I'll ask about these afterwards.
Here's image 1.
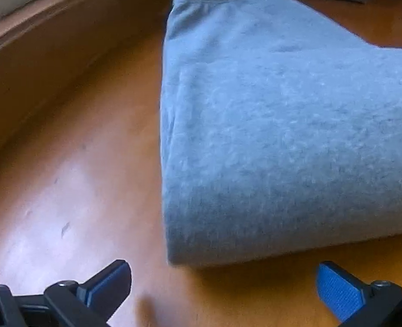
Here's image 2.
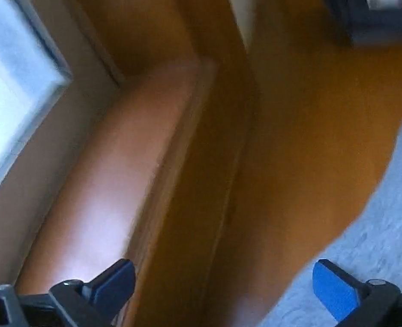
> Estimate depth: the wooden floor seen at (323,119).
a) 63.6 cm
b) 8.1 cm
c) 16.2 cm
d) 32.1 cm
d
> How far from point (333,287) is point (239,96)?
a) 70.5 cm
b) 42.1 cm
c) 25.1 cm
c
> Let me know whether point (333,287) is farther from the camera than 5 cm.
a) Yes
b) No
a
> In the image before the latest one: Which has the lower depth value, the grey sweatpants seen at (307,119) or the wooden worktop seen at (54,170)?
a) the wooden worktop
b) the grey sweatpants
b
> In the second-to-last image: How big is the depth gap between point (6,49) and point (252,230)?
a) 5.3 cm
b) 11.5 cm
b
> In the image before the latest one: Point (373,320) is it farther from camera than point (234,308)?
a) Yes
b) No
b
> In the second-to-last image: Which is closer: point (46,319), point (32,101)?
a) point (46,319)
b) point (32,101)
a
